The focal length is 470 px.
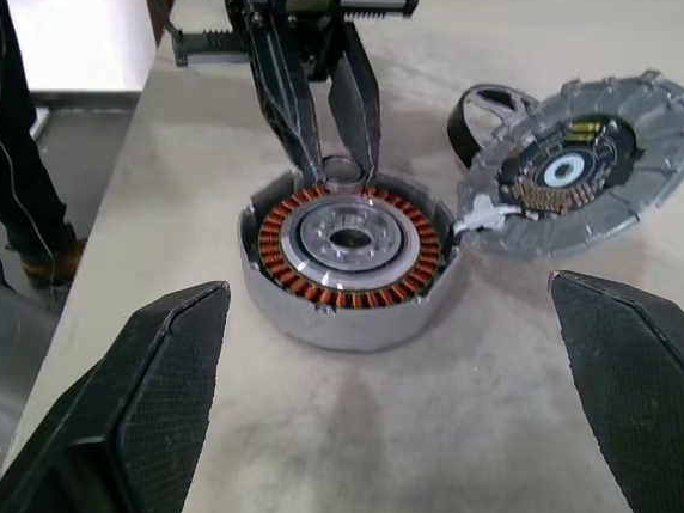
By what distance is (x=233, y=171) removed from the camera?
10.55 inches

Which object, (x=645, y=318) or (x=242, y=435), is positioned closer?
(x=645, y=318)

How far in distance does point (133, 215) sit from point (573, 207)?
201mm

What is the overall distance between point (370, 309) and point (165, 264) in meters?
0.101

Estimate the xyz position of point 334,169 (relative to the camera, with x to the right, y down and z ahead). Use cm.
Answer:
(-0.3, -3.9, 20.8)

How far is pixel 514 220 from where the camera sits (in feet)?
0.595

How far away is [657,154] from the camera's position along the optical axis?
0.154m

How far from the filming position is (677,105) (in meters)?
0.159

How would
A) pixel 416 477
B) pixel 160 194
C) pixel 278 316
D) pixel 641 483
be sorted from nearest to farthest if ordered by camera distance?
pixel 641 483 < pixel 416 477 < pixel 278 316 < pixel 160 194

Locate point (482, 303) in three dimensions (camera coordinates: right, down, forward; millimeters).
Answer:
(61, 20, 203)

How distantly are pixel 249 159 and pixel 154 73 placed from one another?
0.142m

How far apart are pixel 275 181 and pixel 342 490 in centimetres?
13.3

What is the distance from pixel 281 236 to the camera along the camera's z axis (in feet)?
0.661

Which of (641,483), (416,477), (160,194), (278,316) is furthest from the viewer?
(160,194)

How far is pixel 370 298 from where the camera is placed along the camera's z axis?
180 millimetres

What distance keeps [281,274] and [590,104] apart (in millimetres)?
144

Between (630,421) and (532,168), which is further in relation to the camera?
(532,168)

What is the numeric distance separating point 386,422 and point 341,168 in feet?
0.354

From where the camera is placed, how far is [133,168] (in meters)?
0.268

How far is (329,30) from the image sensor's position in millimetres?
210

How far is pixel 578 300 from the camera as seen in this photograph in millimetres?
91

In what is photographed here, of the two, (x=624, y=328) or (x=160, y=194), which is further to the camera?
(x=160, y=194)

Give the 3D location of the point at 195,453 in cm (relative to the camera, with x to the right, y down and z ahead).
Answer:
(-2.5, 3.4, 8.1)
